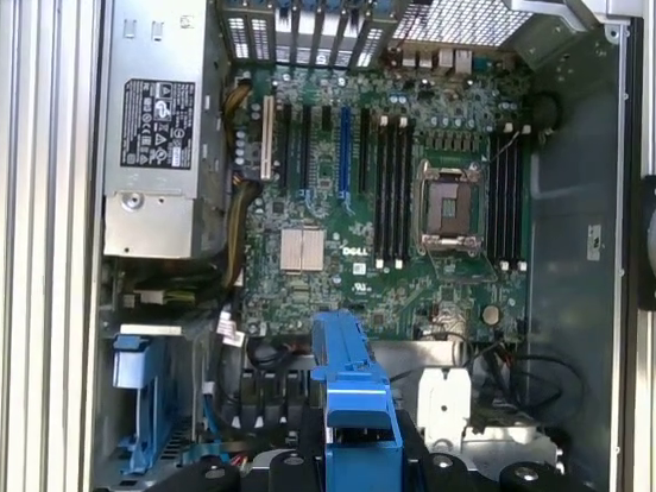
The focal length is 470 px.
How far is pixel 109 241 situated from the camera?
1.088ft

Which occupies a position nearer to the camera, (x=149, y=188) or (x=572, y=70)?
(x=149, y=188)

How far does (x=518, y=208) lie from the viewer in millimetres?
513

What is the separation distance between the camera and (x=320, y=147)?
493 millimetres

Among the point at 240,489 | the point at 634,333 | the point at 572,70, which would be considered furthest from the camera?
the point at 572,70

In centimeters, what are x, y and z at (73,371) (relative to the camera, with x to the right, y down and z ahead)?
(-27.2, 13.4, 49.1)

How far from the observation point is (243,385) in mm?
416

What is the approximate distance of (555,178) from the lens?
0.474m

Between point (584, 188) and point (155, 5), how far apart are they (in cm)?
38.9

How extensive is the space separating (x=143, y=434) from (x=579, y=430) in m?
0.374

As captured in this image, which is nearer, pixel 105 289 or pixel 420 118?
pixel 105 289

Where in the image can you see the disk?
(351, 386)

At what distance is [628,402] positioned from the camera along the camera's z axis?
0.367m

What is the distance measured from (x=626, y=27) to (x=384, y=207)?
0.838 feet

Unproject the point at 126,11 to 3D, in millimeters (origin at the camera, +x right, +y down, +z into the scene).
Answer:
(-146, -170, 331)

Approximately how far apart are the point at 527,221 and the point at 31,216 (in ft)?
1.756

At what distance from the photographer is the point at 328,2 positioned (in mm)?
374

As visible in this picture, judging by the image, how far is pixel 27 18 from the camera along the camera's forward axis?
485 mm
